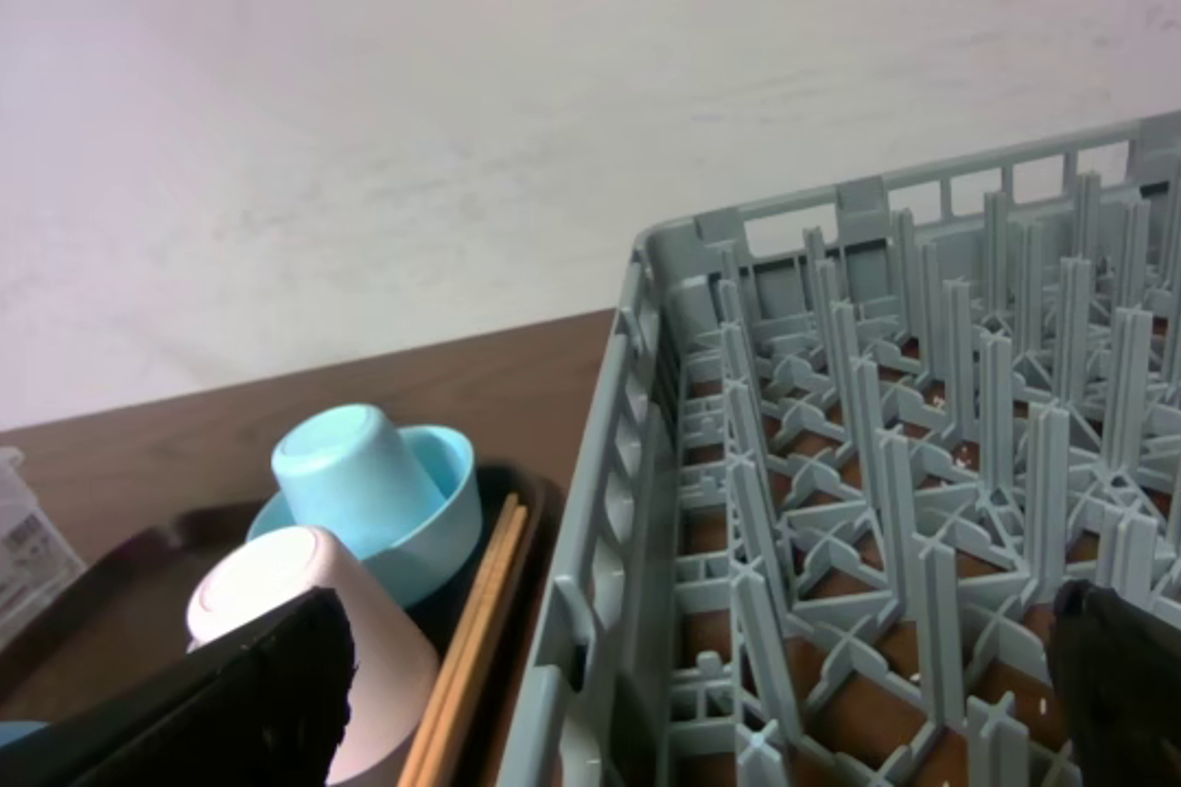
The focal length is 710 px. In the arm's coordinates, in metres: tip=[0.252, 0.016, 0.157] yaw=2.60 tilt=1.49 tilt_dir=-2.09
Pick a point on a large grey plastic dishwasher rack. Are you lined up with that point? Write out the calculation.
Large grey plastic dishwasher rack: at (950, 407)
Going straight down, the gripper lands: below the picture
Offset right in the picture: about 0.105 m
Offset up in the picture: about 0.260 m
Picture right, in the arm's axes = (cos(yaw), sin(yaw)) = (cos(2.60), sin(2.60)) = (-0.857, 0.516)
Picture up, in the arm's axes = (-sin(yaw), cos(yaw)) = (-0.516, -0.857)
Move = offset right * picture right + offset up * picture up = 0.105 * (-0.857, 0.516) + 0.260 * (-0.516, -0.857) = (-0.224, -0.169) m
Target = tip + move = (0.252, 0.016) + (-0.224, -0.169) = (0.028, -0.153) m
Distance to move = sqrt((-0.224)^2 + (-0.169)^2) = 0.281 m
Lined up (within 0.02 m)? 0.281 >= 0.02, so no
